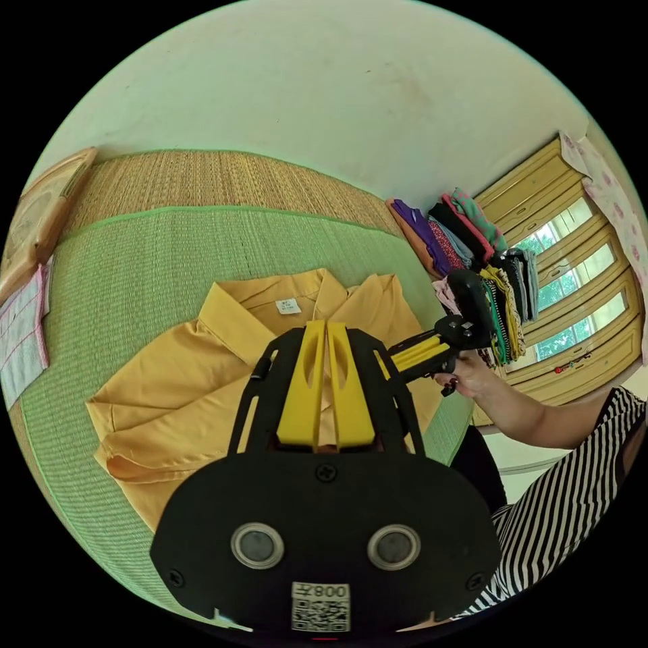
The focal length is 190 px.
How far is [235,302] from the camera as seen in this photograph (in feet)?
0.85

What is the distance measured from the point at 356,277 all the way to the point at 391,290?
119 mm

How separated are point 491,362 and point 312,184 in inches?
47.45

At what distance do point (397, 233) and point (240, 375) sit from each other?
1.02 metres

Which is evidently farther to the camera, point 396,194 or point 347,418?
point 396,194

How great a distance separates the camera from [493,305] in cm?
73.0

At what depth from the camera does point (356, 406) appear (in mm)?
74

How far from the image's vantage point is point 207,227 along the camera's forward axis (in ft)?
1.06

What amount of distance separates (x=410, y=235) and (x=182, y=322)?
3.634 feet

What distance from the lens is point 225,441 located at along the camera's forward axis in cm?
20.8

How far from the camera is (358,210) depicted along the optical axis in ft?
2.44

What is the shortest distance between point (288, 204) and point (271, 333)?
441 millimetres

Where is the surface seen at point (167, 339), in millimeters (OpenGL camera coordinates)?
(-230, -11, -216)

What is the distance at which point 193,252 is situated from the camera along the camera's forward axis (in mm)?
292

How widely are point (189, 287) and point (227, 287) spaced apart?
0.227ft

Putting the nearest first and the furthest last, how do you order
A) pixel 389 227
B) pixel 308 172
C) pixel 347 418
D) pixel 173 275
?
pixel 347 418 < pixel 173 275 < pixel 308 172 < pixel 389 227

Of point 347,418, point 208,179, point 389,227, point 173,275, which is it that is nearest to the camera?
point 347,418

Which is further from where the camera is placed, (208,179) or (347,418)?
(208,179)

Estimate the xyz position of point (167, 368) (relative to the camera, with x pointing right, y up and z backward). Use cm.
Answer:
(-22.5, -5.0, -20.8)

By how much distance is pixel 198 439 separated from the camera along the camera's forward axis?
0.630ft

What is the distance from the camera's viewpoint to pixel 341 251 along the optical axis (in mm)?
540

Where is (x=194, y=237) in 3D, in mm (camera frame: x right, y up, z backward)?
(-268, 192, -300)

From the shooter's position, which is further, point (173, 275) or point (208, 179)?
point (208, 179)
